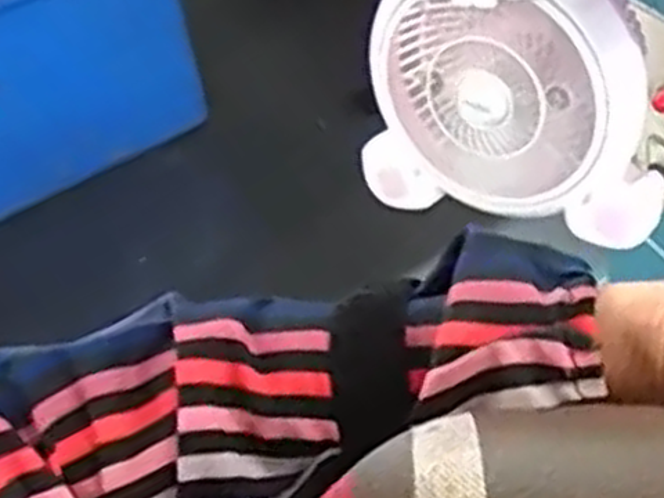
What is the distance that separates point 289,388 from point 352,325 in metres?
0.025

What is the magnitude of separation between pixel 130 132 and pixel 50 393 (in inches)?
71.44

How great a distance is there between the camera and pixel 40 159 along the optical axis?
2.055 m

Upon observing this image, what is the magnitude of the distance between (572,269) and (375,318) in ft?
0.193

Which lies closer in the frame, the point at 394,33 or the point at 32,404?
the point at 32,404

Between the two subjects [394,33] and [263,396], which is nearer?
[263,396]

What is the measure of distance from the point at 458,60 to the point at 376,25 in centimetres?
8.3

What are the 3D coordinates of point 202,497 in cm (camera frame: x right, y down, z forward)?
(-3.4, 6.7, 29.9)

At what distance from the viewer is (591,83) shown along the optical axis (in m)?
0.747

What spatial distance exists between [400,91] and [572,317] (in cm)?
58.5

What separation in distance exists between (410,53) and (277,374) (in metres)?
0.563

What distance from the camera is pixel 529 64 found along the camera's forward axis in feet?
2.467

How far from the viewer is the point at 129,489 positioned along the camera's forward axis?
304mm

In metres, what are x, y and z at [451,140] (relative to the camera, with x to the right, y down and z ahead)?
(0.098, -0.089, 0.850)

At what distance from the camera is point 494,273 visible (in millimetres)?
291

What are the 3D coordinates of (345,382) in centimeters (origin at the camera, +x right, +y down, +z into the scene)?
(0.4, 3.8, 30.2)

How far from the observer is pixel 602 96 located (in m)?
0.752

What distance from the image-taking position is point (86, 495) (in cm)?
31.3

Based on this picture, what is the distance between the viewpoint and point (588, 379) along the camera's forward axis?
0.909ft

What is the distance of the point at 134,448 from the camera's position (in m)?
0.305
